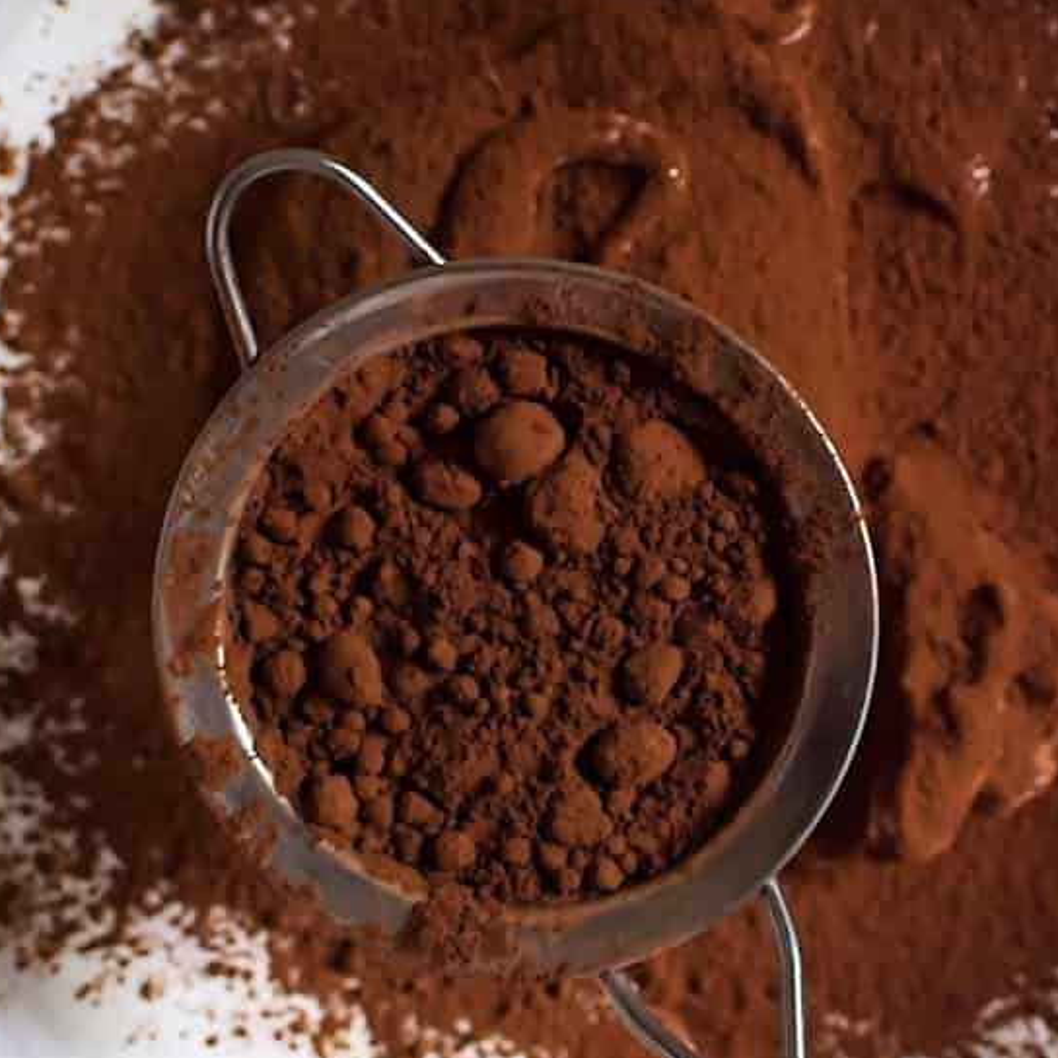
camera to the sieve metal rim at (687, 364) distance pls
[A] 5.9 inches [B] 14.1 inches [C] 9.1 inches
[B] 14.1 inches
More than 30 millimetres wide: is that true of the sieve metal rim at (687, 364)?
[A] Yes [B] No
[A] Yes
